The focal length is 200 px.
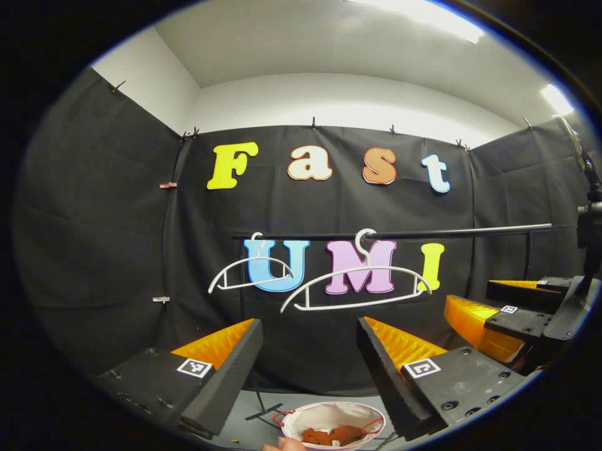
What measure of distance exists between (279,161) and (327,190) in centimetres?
31.1

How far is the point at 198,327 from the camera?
3.033ft

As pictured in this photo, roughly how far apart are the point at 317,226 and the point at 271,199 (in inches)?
10.91

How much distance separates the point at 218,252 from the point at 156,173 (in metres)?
0.63

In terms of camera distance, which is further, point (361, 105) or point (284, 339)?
point (361, 105)

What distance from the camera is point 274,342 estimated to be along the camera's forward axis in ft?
2.94

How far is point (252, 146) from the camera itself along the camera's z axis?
40.18 inches

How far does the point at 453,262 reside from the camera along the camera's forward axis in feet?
2.89

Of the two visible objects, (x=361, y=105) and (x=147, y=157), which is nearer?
(x=147, y=157)

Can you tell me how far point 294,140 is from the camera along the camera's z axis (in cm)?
103.0

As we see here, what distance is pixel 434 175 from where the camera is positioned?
3.039 ft

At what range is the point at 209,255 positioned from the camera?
97.1 centimetres

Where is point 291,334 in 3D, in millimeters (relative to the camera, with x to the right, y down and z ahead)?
(-53, 636, 893)

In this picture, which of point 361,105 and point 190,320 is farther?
point 361,105

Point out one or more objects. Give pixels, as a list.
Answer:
- white laundry hamper (334, 413)
- rail (392, 234)

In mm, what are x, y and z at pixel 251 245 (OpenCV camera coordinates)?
(-241, 108, 952)

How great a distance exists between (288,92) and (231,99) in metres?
0.44

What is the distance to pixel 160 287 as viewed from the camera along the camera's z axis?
34.37 inches
